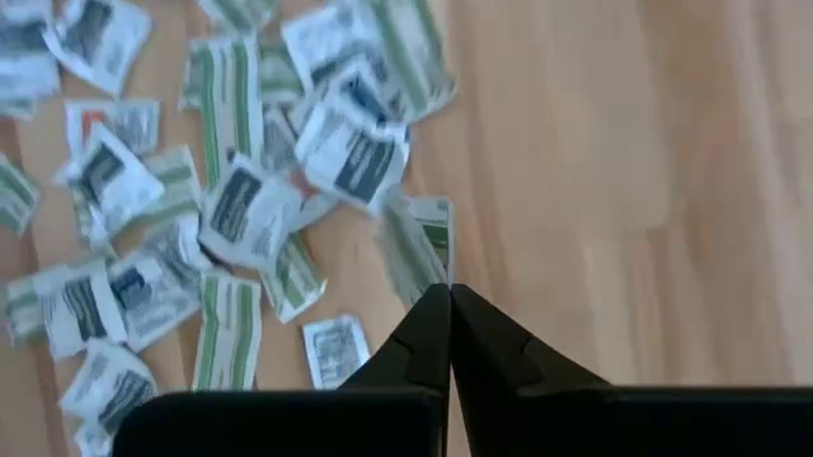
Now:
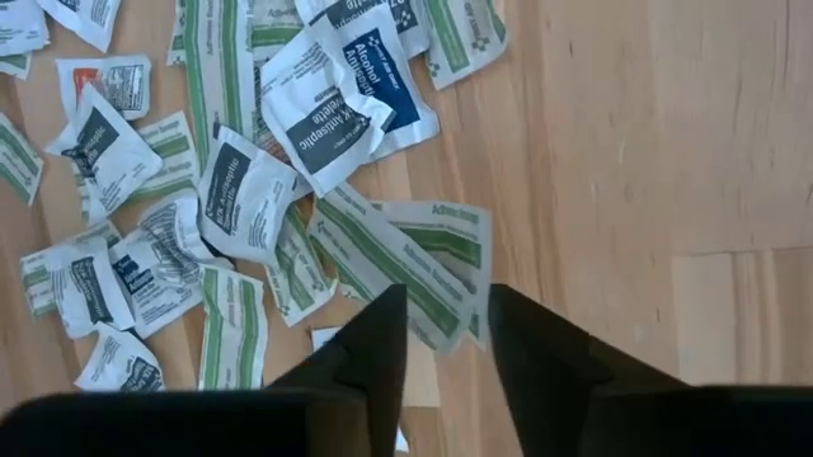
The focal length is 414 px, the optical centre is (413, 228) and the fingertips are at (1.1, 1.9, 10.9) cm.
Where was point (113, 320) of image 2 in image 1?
[107, 334]
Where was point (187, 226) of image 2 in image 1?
[189, 242]
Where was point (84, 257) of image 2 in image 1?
[81, 276]
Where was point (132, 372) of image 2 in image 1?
[121, 386]
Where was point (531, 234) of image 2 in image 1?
[481, 233]
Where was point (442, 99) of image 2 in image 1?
[412, 134]
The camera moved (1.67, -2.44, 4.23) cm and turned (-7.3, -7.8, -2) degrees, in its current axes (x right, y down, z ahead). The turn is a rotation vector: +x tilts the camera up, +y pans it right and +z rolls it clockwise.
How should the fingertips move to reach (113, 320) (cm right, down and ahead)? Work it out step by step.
Same point in image 1: (107, 334)
Lens distortion: small
Corrected for the turn = (107, 334) rotated by (7.3, 7.8, 2) degrees = (190, 264)
Parallax in x = 190 - 113 = 77 px
Pixels from centre = 190 - 413 = -223 px
Depth = (focal length * move right - pixels from centre * move ahead) / parallax = (414 * 1.67 - (-223) * 4.23) / 77 = (691.38 - (-943.29)) / 77 = 1634.67 / 77 = 21.2 cm
Right of the camera: about -15.6 cm
Down from the camera: about 4.8 cm
Offset = (right, down, depth) - fingertips = (-15.6, 4.8, 21.2) - (1.1, 1.9, 10.9) = (-16.7, 2.9, 10.3) cm
If I closed now, would that point be between the fingertips? no
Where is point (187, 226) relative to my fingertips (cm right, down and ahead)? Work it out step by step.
Same point in image 1: (189, 242)
Lens distortion: small
Corrected for the turn = (189, 242) rotated by (7.3, 7.8, 2) degrees = (257, 183)
Parallax in x = 257 - 187 = 70 px
Pixels from centre = 257 - 413 = -156 px
Depth = (focal length * move right - pixels from centre * move ahead) / parallax = (414 * 1.67 - (-156) * 4.23) / 70 = (691.38 - (-659.88)) / 70 = 1351.26 / 70 = 19.3 cm
Right of the camera = (x - centre x) * depth / focal length = (187 - 413) * 19.3 / 414 = -10.5 cm
Down from the camera = (y - centre y) * depth / focal length = (226 - 228) * 19.3 / 414 = -0.1 cm
Offset = (right, down, depth) - fingertips = (-10.5, -0.1, 19.3) - (1.1, 1.9, 10.9) = (-11.6, -2.0, 8.4) cm
If I closed now, would that point be between the fingertips? no
